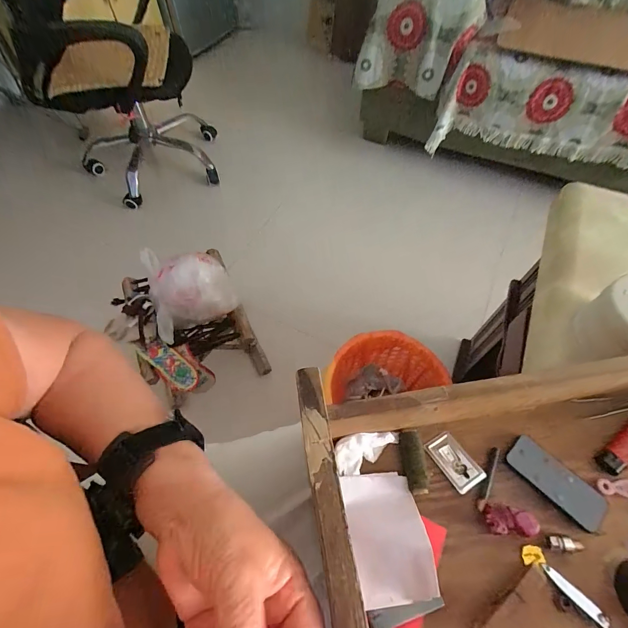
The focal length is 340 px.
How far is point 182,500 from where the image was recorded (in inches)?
8.01

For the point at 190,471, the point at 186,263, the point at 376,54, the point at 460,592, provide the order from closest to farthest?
the point at 190,471 < the point at 460,592 < the point at 186,263 < the point at 376,54

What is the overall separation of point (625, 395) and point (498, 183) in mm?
1252

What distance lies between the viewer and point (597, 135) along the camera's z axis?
1.130 meters

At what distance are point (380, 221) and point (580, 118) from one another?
0.791 meters

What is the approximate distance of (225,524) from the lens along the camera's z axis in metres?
0.193

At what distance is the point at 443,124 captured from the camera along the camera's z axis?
1.264m

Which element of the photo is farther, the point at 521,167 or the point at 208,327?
the point at 521,167

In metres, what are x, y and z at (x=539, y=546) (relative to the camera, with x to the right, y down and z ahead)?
(0.197, 0.204, 0.293)

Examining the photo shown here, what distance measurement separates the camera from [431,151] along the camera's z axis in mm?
1376

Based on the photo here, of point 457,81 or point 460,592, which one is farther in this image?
point 457,81

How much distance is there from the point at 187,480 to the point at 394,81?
5.352ft

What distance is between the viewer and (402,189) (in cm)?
156.4

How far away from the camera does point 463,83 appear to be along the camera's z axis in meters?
1.201

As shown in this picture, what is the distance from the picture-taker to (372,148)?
1.586 metres

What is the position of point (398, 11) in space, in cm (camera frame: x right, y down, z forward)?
(30.8, -110.6, 126.4)

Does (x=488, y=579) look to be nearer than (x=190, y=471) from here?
No

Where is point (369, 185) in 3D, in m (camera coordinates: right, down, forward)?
(0.258, -0.601, 1.601)

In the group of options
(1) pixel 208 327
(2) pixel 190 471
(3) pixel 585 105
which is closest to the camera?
(2) pixel 190 471

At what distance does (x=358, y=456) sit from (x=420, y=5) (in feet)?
5.164

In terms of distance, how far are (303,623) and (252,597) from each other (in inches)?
1.69

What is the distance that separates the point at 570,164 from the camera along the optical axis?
1.206m

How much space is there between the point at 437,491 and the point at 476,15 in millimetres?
1492
